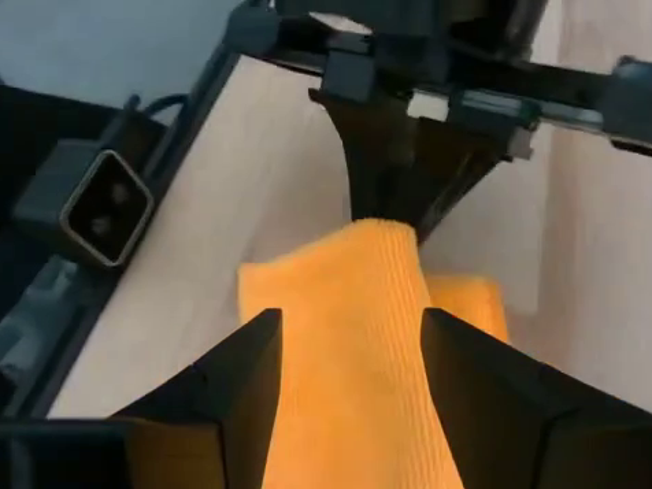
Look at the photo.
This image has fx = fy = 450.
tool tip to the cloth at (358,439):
2.7 inches
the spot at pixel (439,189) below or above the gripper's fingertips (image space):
above
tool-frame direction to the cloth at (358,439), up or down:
down
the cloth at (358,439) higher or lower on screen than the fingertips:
lower
